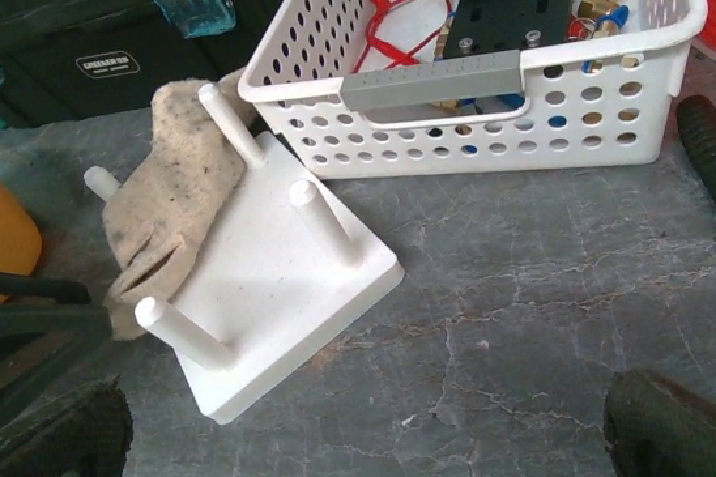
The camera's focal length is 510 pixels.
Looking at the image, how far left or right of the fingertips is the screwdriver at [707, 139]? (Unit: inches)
About 6.2 in right, I think.
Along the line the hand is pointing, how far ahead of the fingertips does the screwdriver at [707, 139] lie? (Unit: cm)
Around 15.3 cm forward.
